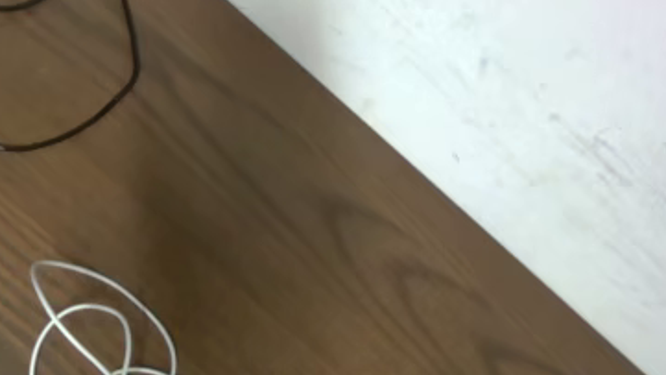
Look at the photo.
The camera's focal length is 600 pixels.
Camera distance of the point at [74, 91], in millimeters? 456
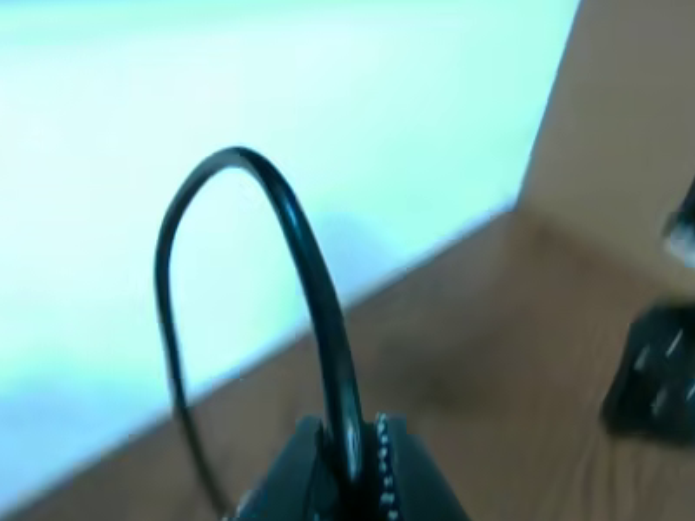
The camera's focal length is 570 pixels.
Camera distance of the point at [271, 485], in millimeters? 70
